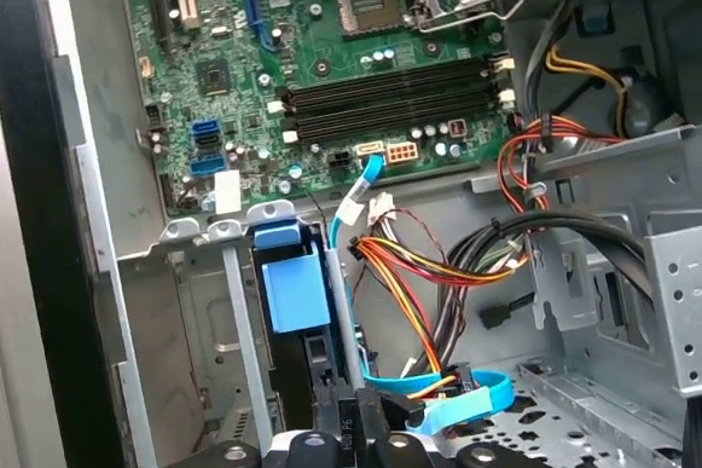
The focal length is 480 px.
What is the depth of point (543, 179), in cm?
30.1
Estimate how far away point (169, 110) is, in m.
0.312
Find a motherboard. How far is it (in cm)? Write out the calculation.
Location: (295, 59)
Opposite edges: (139, 71), (510, 65)
Apparent span = sqrt((510 - 139)**2 + (71 - 65)**2) = 371 px
Actual span ~ 23.6 cm
Distance = focal length * actual span / apparent span = 480 * 23.6 / 371 = 30.5 cm
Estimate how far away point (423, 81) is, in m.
0.310
